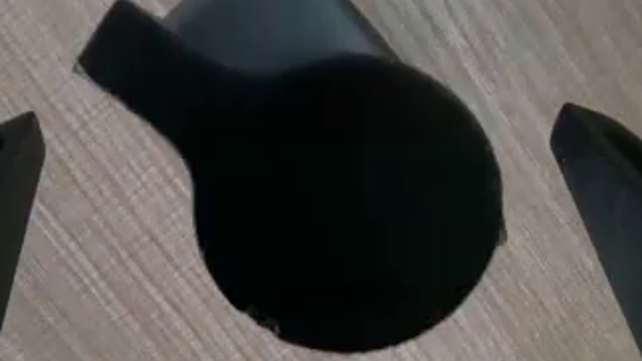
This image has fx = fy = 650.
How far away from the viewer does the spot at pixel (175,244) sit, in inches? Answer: About 7.2in.
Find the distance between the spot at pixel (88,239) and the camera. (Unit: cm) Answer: Roughly 18.0cm from the viewpoint.
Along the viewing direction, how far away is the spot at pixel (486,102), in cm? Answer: I'd say 18.4cm.
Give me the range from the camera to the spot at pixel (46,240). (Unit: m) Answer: Looks like 0.179m.
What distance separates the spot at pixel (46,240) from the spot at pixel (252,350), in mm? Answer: My estimate is 68mm.
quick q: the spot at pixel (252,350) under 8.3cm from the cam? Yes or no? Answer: no
